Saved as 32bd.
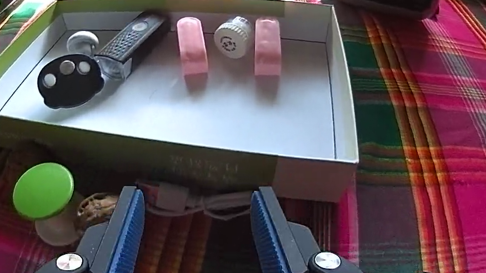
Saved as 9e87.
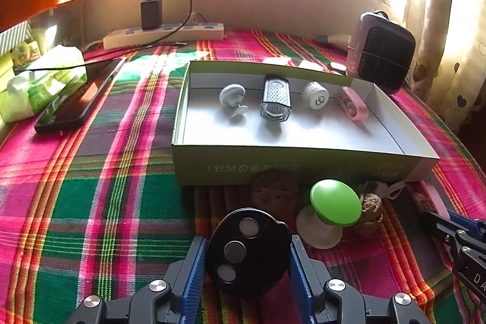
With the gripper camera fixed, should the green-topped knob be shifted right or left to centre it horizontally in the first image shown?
Right

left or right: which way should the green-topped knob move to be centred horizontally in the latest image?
Left

